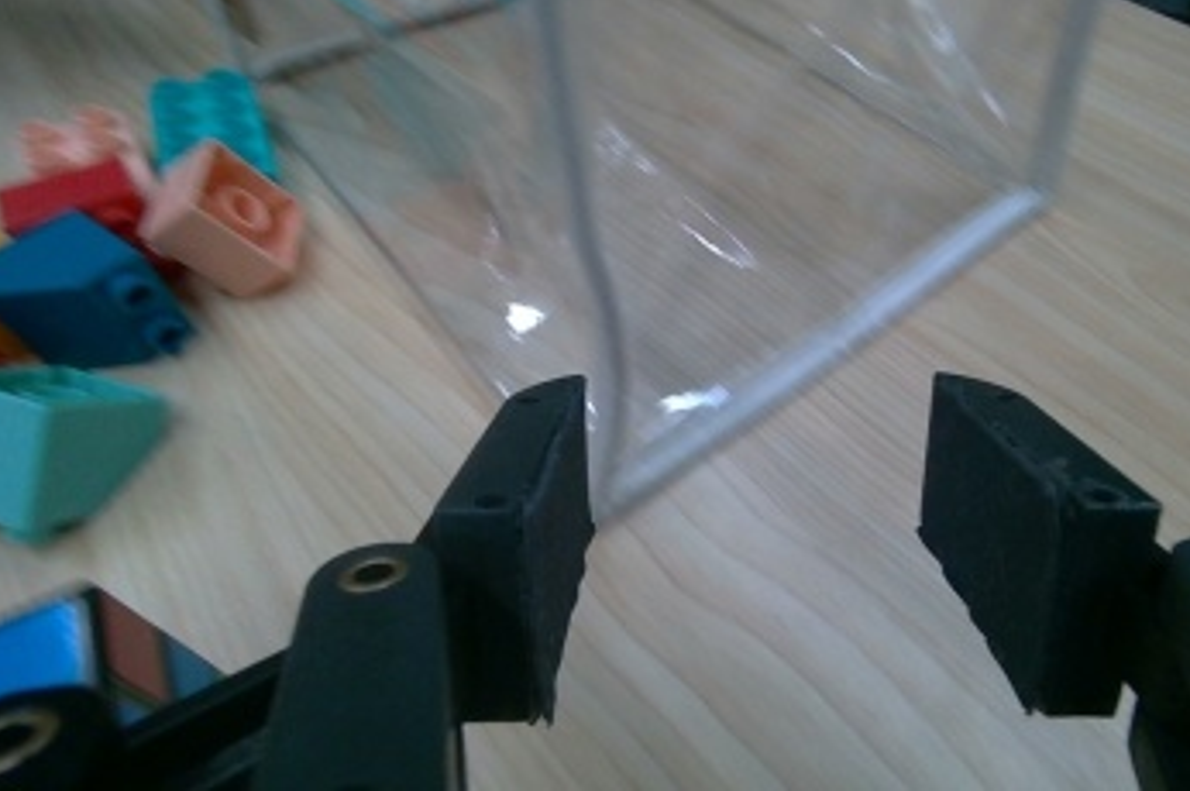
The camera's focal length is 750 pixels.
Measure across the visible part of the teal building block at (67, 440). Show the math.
Actual size ≈ 3.9 cm
Endpoints: (67, 369), (67, 527)
Size in pixels = 527 - 369 = 158 px
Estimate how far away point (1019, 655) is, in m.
0.08
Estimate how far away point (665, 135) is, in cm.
28.3
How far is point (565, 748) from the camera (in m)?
0.15
